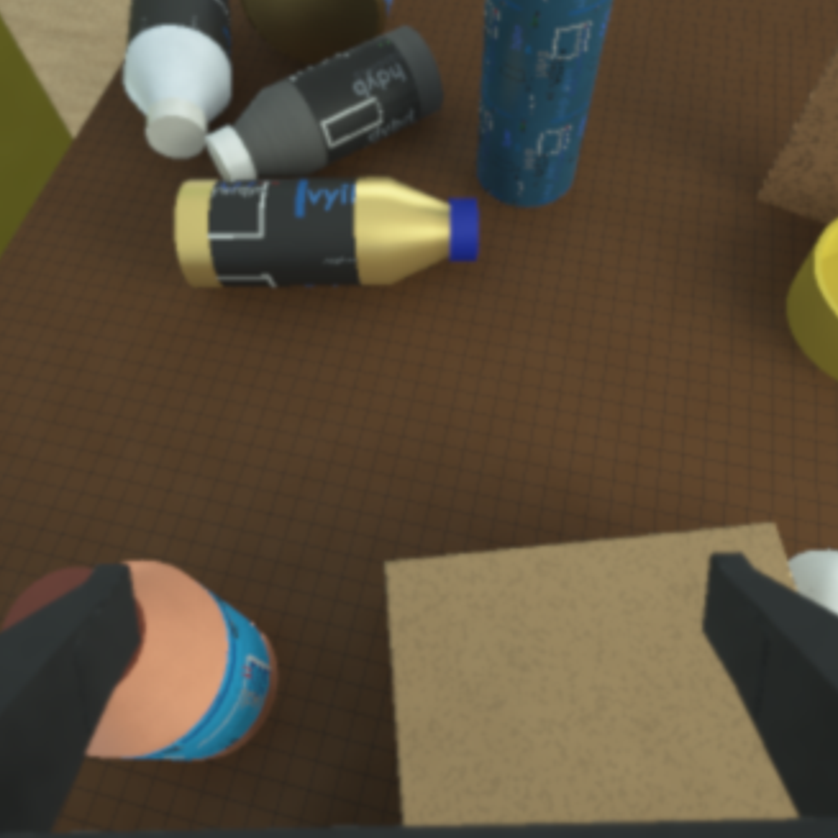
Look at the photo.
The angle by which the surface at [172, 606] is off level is 63°.
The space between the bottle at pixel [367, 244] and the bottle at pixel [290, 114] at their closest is 9 millimeters.
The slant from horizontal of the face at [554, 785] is 0°.
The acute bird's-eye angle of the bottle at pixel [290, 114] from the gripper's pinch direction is 32°.
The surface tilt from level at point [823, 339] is 87°.
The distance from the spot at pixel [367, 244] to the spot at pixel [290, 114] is 90 millimeters.
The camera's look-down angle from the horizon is 66°.
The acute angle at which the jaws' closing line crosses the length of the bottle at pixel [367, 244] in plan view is 1°.
